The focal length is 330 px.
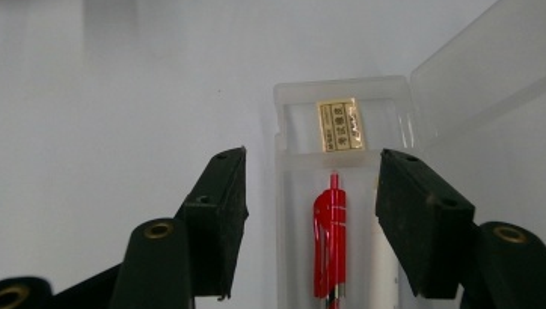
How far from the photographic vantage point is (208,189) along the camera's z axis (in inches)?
2.99

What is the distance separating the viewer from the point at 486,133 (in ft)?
0.429

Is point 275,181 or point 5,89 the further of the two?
point 5,89

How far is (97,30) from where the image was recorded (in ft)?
0.769

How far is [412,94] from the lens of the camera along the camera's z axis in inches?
7.10

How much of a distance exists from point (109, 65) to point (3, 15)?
0.109 meters

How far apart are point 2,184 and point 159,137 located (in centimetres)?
9.6

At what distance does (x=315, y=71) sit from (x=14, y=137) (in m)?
0.193

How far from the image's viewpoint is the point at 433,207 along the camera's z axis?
0.068 m

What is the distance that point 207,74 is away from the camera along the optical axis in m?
0.210

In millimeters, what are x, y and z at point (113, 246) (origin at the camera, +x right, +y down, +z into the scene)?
(-84, 48, 175)

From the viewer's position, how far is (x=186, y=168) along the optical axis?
0.187 m

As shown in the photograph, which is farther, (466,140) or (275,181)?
(275,181)

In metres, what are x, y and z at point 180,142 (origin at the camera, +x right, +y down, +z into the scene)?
(-0.054, -0.007, 0.193)

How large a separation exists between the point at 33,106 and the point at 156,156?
97 millimetres

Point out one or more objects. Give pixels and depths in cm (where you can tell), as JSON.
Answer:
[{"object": "open clear case", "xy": [293, 195]}, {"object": "red pen", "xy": [329, 246], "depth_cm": 15.2}]

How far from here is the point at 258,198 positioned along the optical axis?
0.176 meters
